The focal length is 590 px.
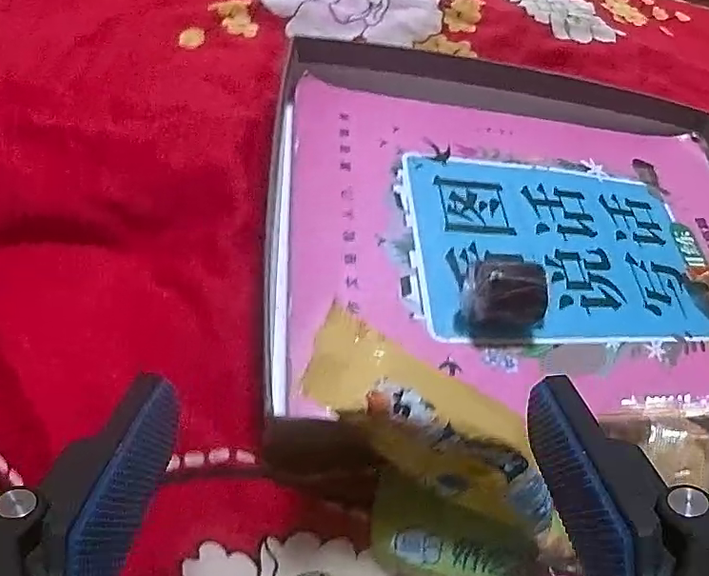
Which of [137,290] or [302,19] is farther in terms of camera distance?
[302,19]

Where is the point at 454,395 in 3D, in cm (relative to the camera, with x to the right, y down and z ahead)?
(2.7, 2.9, 15.6)

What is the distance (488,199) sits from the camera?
0.967 ft

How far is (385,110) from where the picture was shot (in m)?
0.321

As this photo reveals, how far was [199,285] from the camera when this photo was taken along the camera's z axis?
23.6 centimetres

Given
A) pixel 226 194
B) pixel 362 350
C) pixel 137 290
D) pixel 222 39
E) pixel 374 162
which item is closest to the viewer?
pixel 362 350

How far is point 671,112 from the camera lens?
0.353m

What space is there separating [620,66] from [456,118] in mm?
177

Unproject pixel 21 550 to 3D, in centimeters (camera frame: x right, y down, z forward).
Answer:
(-4.5, 3.7, 6.5)

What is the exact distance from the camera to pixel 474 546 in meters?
0.182

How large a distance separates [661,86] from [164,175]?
377mm

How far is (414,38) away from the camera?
0.383m

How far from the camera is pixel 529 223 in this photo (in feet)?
0.949

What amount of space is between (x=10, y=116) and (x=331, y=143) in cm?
17.3

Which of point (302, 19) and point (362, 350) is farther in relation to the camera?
point (302, 19)

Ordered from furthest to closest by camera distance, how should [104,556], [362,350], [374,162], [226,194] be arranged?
[374,162]
[226,194]
[362,350]
[104,556]

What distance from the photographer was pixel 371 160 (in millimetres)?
296

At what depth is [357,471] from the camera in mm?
194

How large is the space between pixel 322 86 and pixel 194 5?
12.3 centimetres

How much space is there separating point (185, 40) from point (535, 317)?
0.264 meters

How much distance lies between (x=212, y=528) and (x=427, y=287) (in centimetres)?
13.6

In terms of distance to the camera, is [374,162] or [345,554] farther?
[374,162]

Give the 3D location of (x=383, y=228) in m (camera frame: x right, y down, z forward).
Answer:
(0.013, -0.027, 0.269)
